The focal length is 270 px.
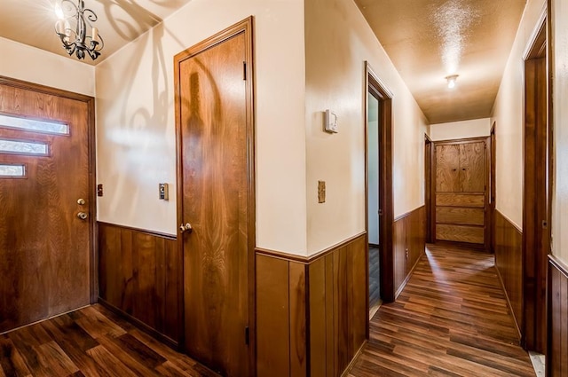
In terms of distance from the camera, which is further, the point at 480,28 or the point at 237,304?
the point at 480,28

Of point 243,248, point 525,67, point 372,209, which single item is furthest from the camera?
point 372,209

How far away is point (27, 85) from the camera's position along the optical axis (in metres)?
2.42

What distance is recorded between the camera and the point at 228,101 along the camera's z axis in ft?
5.43

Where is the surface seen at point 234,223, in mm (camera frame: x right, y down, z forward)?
(-303, 219, 1645)

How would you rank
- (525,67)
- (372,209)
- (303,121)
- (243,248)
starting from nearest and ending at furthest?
(303,121) < (243,248) < (525,67) < (372,209)

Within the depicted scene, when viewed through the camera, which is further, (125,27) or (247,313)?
(125,27)

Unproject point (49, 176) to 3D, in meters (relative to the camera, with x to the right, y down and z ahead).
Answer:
(-2.23, -0.12, 2.54)

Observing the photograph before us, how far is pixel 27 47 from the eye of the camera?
2420 millimetres

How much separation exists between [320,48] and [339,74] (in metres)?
0.27

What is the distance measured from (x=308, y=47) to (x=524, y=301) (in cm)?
245

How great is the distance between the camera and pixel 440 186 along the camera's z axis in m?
5.41

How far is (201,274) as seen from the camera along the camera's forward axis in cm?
185

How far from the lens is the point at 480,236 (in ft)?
16.5

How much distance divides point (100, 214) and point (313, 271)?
2511mm

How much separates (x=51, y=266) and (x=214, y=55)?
254 centimetres

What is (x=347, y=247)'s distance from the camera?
179 cm

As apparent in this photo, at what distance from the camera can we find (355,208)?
6.42 ft

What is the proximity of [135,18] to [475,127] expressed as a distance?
567 cm

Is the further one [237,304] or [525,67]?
[525,67]

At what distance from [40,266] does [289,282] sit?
256 cm

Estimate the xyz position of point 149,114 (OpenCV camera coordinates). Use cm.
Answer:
(-112, -61, 222)

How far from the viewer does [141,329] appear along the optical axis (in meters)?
2.30
